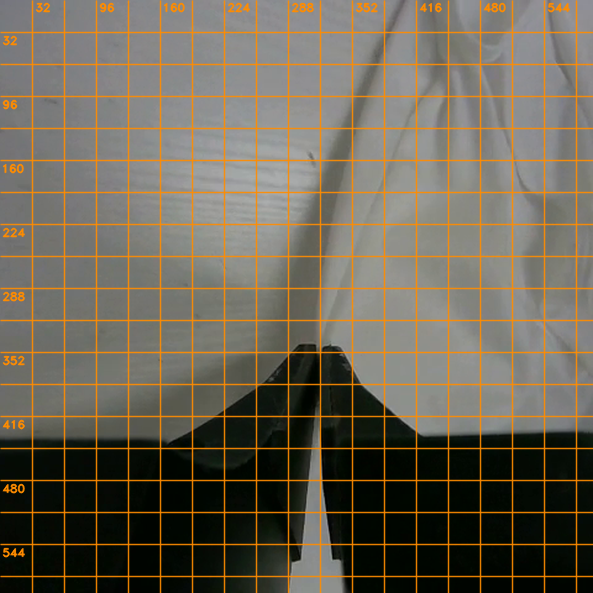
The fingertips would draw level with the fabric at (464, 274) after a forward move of 5.3 centimeters.
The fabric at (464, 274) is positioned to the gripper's right.
